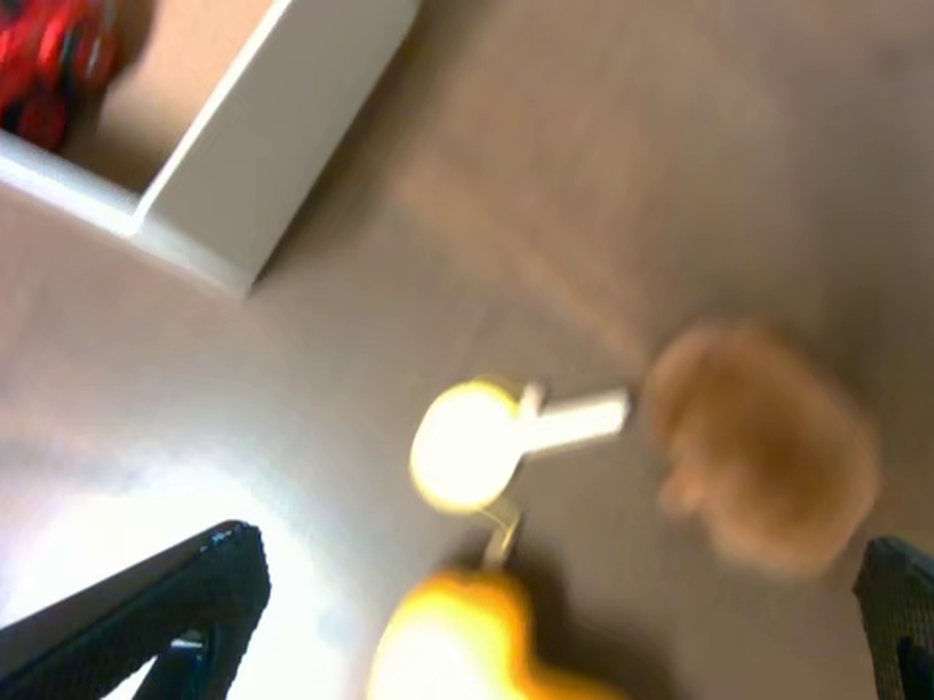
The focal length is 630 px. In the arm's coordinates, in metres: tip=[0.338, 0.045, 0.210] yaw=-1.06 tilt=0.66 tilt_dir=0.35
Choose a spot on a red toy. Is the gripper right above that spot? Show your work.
Red toy: at (28, 49)
Where the gripper would land: (504, 516)
Offset right in the image ≈ -0.227 m
Offset up in the image ≈ 0.209 m
Image right, in the arm's axes = (cos(yaw), sin(yaw)) = (cos(-1.06), sin(-1.06)) = (0.489, -0.872)
Image up, in the arm's axes = (-sin(yaw), cos(yaw)) = (0.872, 0.489)
Move = offset right × image right + offset up × image up = -0.227 × (0.489, -0.872) + 0.209 × (0.872, 0.489) = (0.071, 0.300) m
Goal = tip + move = (0.338, 0.045) + (0.071, 0.300) = (0.409, 0.345) m
Distance to move = √(0.071² + 0.300²) = 0.308 m
Lined up (within 0.02 m)? 0.308 ≥ 0.02, so no
